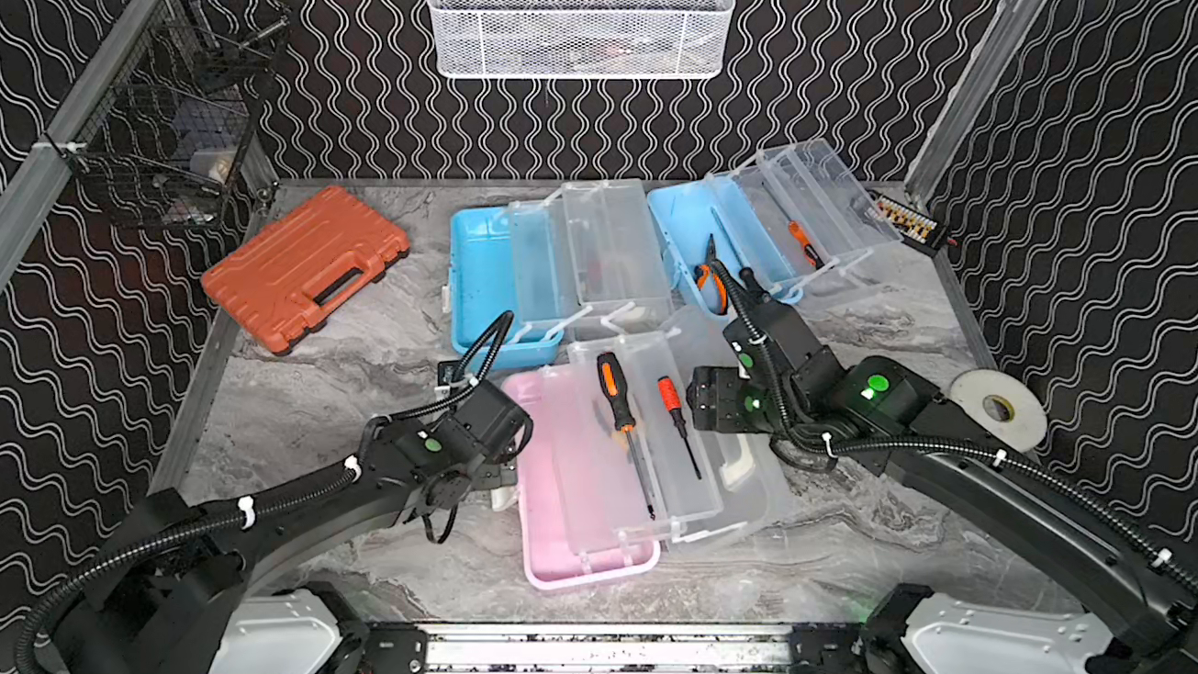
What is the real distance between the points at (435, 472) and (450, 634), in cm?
31.3
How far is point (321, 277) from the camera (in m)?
1.04
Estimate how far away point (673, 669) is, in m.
0.77
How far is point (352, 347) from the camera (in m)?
1.02
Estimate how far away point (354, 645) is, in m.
0.67
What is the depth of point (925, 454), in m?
0.50
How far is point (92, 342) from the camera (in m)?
0.81
